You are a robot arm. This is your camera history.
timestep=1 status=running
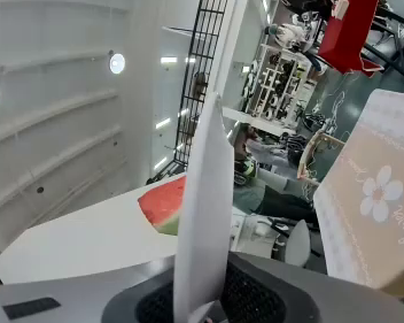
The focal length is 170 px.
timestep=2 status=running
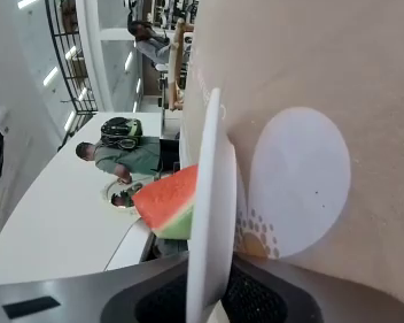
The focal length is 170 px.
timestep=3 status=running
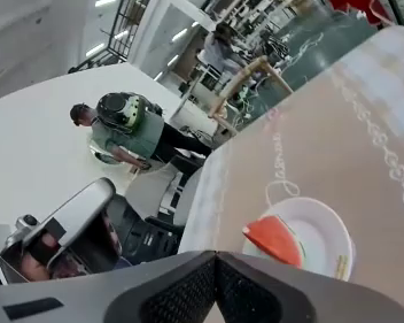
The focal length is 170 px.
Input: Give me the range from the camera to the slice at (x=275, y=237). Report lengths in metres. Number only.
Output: 0.17
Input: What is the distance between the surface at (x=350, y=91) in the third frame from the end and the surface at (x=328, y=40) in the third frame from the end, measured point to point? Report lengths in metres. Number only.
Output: 1.30
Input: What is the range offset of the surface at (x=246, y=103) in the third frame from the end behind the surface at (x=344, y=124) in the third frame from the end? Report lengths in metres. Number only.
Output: 3.02
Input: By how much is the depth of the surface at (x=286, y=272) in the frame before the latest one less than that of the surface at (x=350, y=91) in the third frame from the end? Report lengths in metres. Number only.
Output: 1.81
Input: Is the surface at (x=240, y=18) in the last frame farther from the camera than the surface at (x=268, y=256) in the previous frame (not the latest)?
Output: yes
